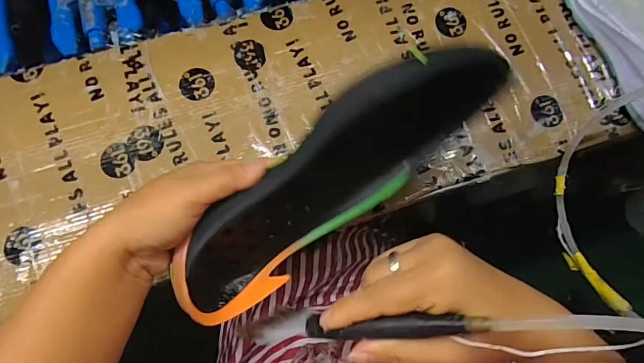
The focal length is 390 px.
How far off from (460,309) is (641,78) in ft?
1.08

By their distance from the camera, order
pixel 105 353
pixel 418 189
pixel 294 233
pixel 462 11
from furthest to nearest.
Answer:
pixel 462 11 > pixel 418 189 > pixel 294 233 > pixel 105 353

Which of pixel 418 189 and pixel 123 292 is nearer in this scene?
pixel 123 292

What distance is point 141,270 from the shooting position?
25.7cm

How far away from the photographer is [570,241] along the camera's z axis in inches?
15.20

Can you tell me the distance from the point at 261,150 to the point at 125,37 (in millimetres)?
197

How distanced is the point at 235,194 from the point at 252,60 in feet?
0.62

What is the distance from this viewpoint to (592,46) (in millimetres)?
399

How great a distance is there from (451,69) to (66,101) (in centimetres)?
36.0

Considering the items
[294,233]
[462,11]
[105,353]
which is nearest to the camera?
[105,353]

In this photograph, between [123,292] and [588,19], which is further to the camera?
[588,19]

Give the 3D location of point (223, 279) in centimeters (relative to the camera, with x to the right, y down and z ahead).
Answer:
(-7.4, 7.3, 29.3)

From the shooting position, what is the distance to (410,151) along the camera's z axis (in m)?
0.30

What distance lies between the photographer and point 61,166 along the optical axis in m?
0.37

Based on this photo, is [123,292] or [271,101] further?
[271,101]

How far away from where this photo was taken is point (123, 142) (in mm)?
374

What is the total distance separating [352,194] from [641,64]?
0.31 metres

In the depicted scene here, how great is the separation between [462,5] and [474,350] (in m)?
0.35

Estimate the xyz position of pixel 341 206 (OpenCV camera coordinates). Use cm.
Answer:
(1.6, 2.0, 31.2)

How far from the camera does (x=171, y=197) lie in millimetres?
238

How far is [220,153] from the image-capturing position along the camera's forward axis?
37.3cm

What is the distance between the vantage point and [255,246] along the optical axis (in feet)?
0.98

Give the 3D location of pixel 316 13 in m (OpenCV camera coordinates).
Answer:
(-0.006, -0.175, 0.403)
